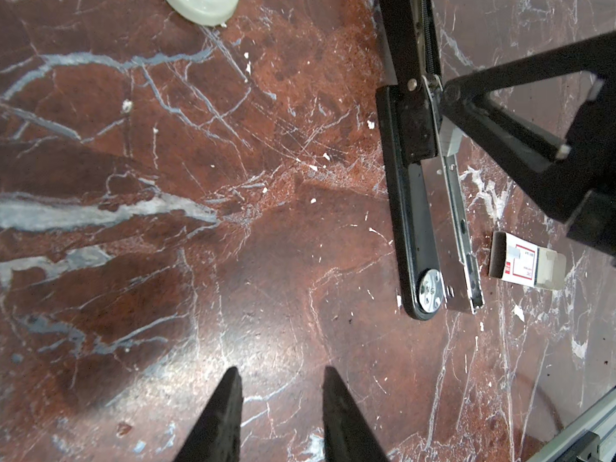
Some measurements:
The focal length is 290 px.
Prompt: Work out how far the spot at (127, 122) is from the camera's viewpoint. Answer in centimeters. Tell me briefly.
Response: Around 10.8 cm.

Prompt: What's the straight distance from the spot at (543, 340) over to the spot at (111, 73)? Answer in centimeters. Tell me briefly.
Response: Straight line: 45.8 cm.

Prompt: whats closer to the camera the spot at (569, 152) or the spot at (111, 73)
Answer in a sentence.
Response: The spot at (111, 73) is the nearer one.

